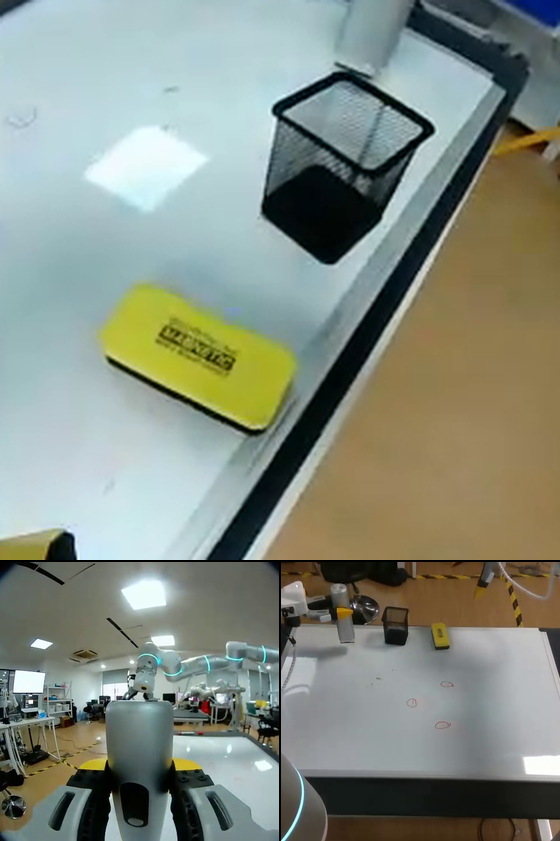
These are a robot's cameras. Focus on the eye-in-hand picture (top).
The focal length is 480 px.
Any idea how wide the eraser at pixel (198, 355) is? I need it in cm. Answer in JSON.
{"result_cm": 5.3}
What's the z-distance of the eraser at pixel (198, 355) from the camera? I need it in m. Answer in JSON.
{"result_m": 0.254}
